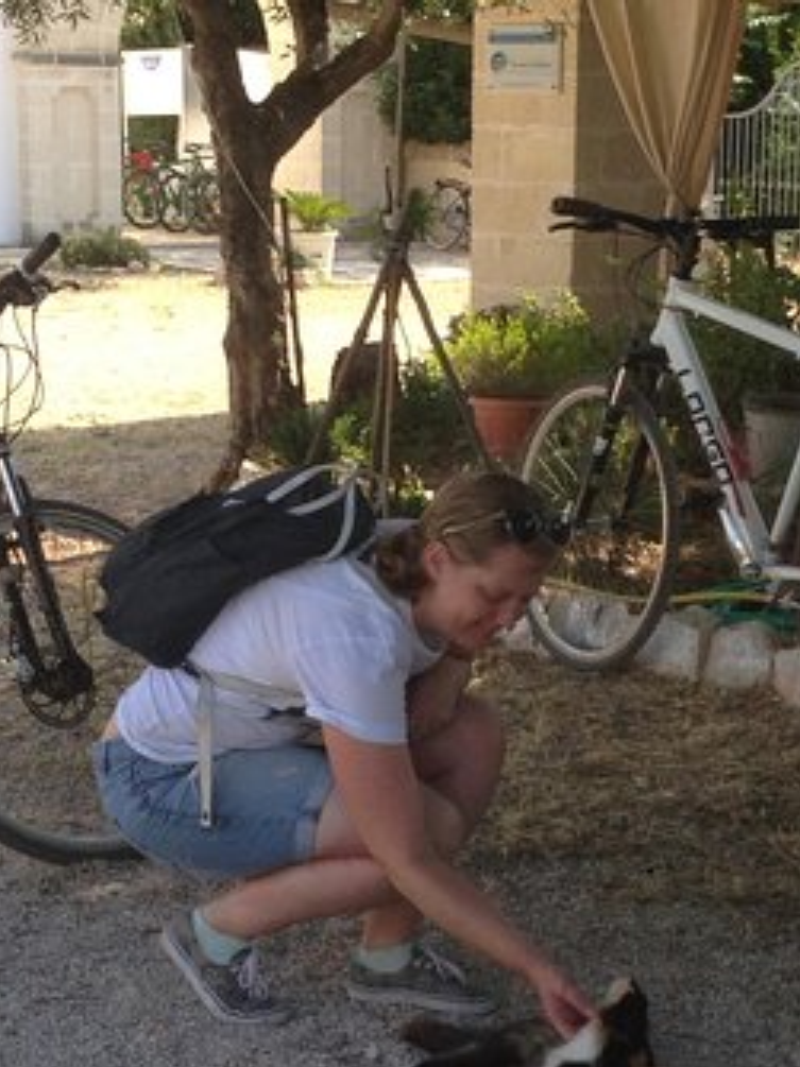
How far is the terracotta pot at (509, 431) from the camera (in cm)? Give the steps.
Edges: (468, 402), (550, 402)
True size ≈ 31.0 cm
Size in pixels = 550 - 468 = 82 px
Focal length ≈ 2170 px
Depth = focal length × true size / size in pixels = 2170 × 31.0 / 82 = 820.4 cm
